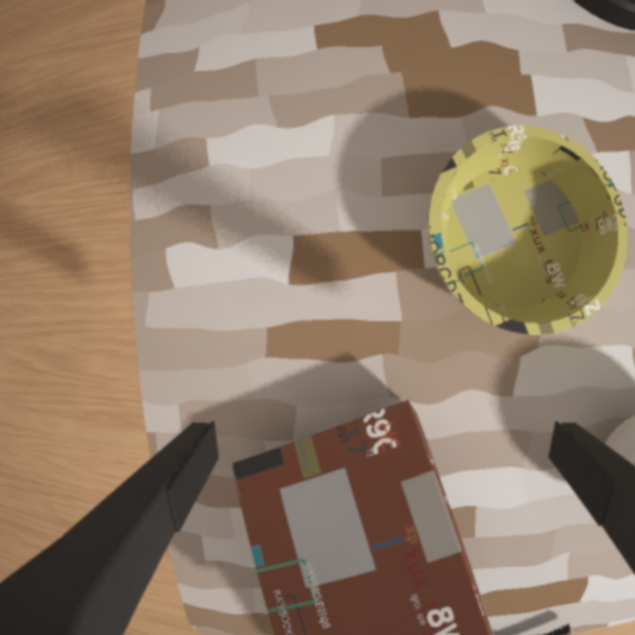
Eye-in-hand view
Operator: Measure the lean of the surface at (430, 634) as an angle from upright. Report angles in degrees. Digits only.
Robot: 60
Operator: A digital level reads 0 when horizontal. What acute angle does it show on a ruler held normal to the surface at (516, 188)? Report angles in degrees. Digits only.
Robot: 90
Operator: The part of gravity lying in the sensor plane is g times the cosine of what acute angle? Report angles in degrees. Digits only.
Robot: 79
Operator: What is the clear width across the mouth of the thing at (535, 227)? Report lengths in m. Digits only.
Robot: 0.071
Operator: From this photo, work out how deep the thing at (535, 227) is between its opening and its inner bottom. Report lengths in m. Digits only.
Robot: 0.027
